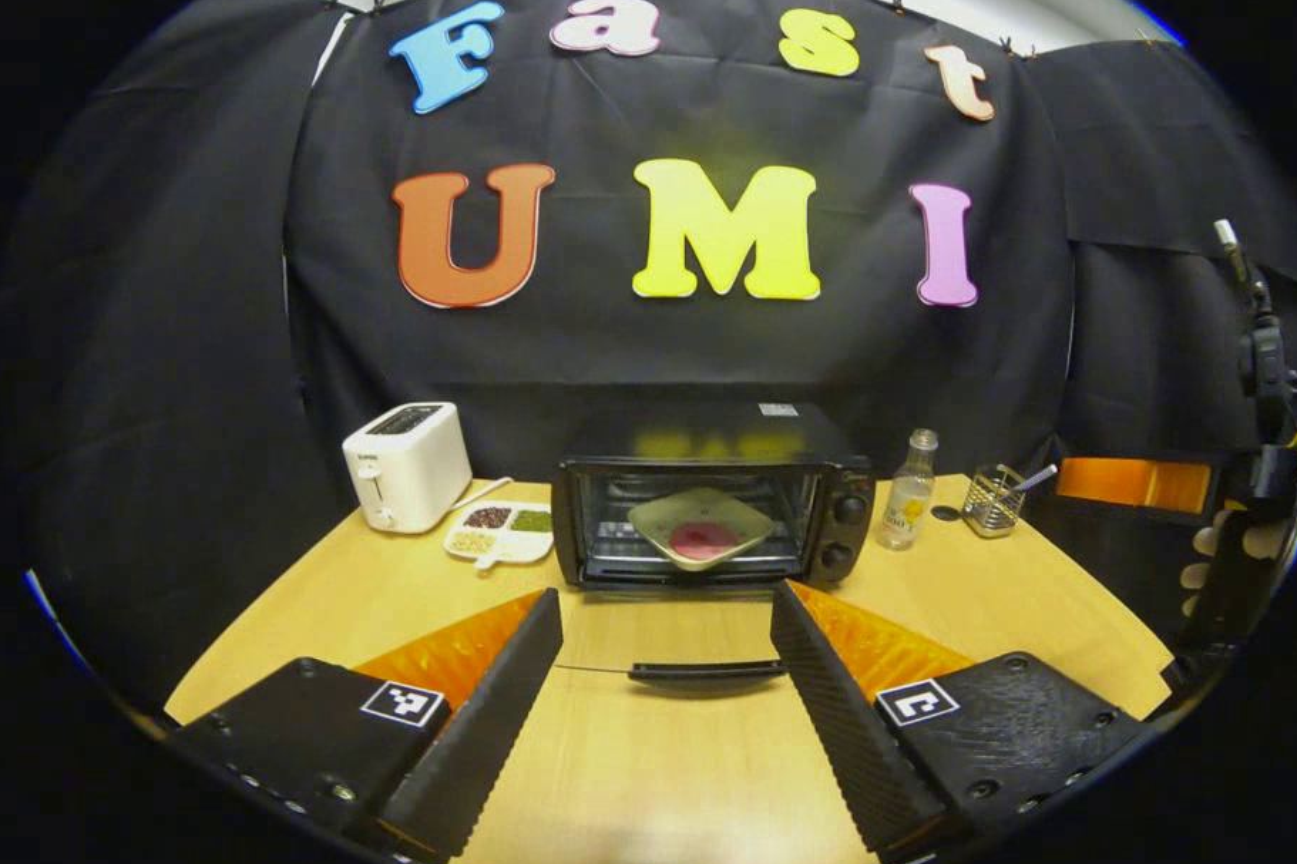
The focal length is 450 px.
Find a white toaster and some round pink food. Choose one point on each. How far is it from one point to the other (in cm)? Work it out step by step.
White toaster: at (402, 451), depth ≈ 50.5 cm
Round pink food: at (706, 540), depth ≈ 48.2 cm
Gap across the image ≈ 39.6 cm
Depth gap = 50.5 - 48.2 = 2.3 cm
Distance = √(gap across the image² + depth gap²) = √(39.6² + 2.3²) = 39.7 cm
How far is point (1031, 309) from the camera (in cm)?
73.9
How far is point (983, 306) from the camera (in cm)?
75.7
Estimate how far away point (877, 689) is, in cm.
7.6
